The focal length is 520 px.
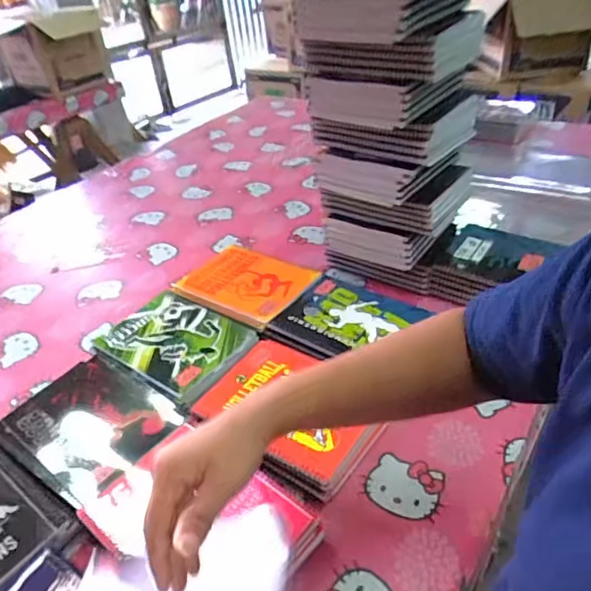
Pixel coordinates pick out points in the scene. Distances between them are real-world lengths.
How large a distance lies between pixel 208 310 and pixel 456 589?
493 millimetres

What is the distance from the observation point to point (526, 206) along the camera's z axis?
3.325 feet

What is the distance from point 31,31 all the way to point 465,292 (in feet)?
7.188

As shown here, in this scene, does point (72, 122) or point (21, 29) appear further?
point (72, 122)

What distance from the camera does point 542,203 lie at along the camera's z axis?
103.4 centimetres

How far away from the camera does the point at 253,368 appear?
0.687 metres

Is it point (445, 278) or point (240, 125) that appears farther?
point (240, 125)

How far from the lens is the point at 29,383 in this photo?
2.515 feet

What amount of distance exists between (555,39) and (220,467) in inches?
92.05

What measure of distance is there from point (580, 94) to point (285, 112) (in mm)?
1134

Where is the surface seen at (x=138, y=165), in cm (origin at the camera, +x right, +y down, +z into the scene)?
(-44.4, -37.0, 146.8)

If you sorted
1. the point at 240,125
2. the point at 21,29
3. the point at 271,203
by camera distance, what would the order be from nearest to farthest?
the point at 271,203, the point at 240,125, the point at 21,29

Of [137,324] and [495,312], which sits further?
[137,324]

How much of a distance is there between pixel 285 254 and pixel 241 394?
0.431 meters

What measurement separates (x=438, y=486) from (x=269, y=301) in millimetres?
366

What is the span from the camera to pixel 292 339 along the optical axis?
74.4 cm

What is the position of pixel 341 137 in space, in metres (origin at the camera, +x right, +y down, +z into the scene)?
(0.068, -0.233, 0.764)

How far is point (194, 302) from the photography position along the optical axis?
32.54 inches

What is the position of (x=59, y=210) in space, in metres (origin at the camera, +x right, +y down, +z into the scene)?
(-0.572, -0.206, 1.258)

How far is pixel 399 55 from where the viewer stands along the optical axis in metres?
0.633

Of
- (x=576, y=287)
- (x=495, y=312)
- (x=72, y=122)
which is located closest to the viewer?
(x=576, y=287)

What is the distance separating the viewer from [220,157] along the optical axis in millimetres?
1489

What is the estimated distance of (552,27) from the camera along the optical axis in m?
2.046
